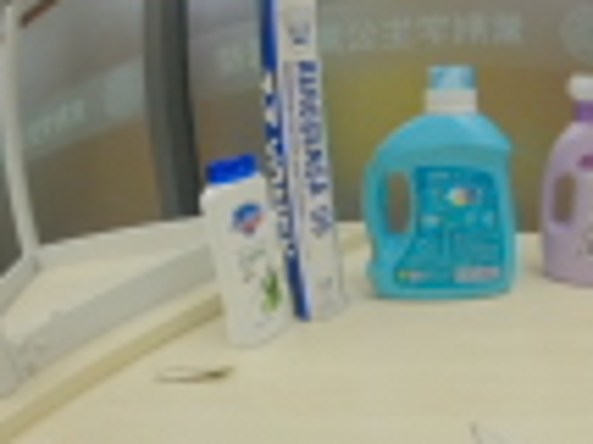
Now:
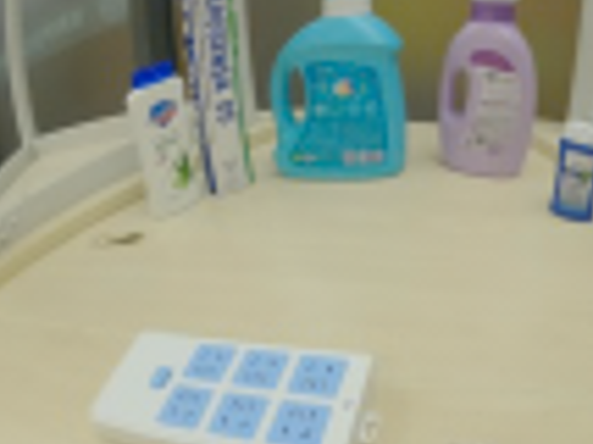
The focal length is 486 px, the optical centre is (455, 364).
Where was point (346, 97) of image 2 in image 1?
[462, 205]
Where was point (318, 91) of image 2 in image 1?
[428, 199]
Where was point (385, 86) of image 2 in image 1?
[500, 193]
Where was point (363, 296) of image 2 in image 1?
[564, 429]
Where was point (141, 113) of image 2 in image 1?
[222, 217]
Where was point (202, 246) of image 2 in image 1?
[326, 382]
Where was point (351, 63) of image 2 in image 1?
[465, 168]
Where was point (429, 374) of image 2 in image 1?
out of view
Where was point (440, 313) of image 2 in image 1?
out of view
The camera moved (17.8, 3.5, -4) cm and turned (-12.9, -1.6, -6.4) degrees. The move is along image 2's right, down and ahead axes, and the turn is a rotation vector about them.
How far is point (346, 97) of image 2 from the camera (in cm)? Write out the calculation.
In image 1: (462, 205)
Lens distortion: too large to triangulate
Depth by eye ≈ 51.4 cm
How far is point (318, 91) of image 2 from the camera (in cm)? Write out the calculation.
In image 1: (428, 199)
Lens distortion: too large to triangulate
Depth by eye ≈ 51.0 cm
